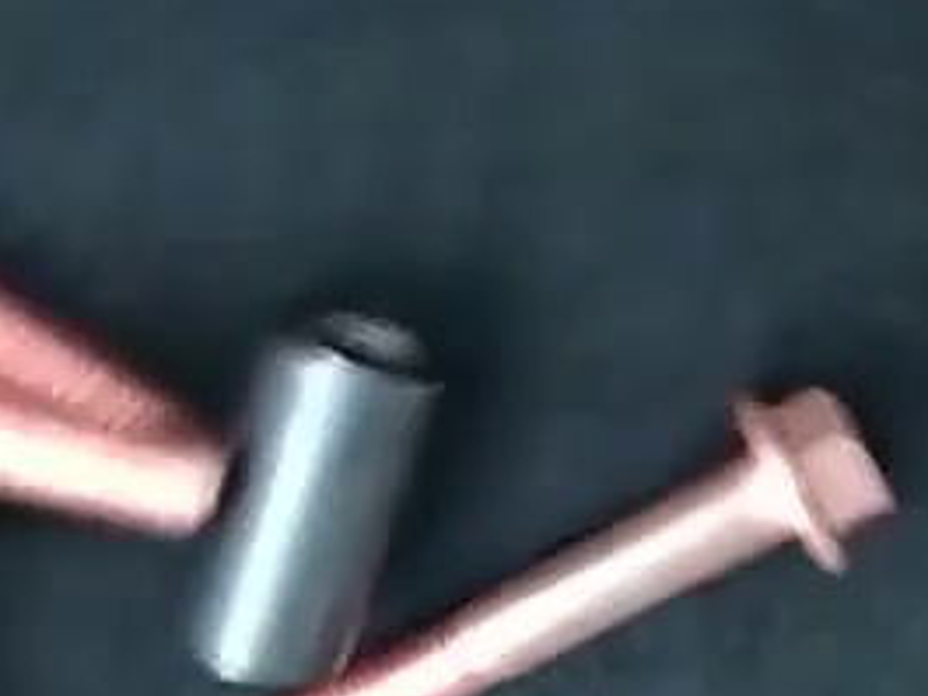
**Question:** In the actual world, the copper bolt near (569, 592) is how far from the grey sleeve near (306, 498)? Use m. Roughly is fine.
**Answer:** 0.03 m

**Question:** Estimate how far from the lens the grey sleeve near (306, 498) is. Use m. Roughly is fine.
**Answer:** 0.16 m

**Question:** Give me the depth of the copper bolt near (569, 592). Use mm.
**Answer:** 177 mm

